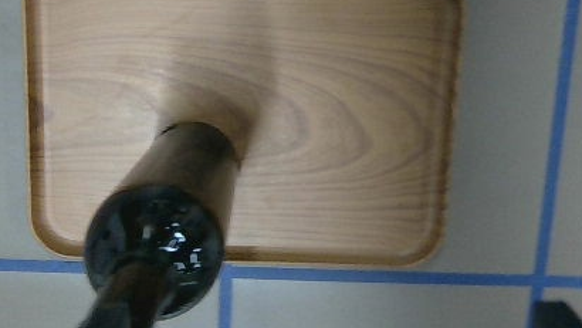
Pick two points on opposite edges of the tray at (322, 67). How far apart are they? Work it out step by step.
Real size ≈ 31.2 cm
Edges: (28, 106), (451, 119)
Apparent size = sqrt((451 - 28)^2 + (119 - 106)^2) = 423 px
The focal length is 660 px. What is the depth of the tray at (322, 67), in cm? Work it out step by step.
Distance = focal length * real size / apparent size = 660 * 31.2 / 423 = 48.7 cm
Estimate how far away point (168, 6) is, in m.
0.471
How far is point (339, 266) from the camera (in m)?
0.508
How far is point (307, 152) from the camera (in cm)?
49.1
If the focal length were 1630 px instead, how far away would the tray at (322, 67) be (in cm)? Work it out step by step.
Distance = focal length * real size / apparent size = 1630 * 31.2 / 423 = 120.2 cm
